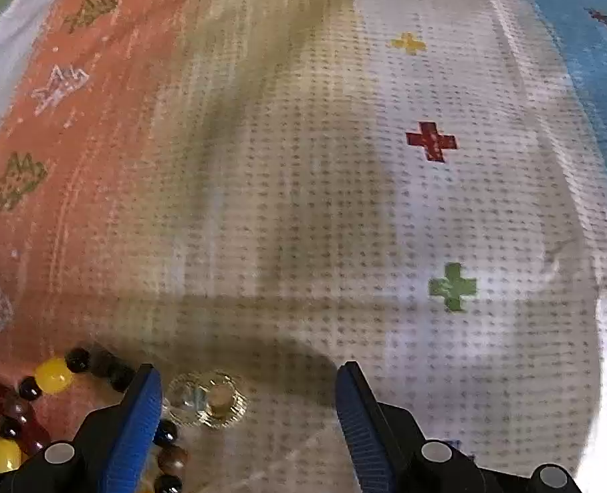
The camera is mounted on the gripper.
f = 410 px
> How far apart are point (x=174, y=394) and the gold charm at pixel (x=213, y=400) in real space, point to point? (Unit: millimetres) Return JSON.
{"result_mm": 14}
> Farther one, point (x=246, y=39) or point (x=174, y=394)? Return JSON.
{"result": "point (x=246, y=39)"}
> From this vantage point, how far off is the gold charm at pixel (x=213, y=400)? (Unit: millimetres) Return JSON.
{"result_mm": 122}
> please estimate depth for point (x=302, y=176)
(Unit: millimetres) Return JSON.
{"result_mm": 149}
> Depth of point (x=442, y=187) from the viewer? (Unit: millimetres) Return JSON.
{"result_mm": 143}
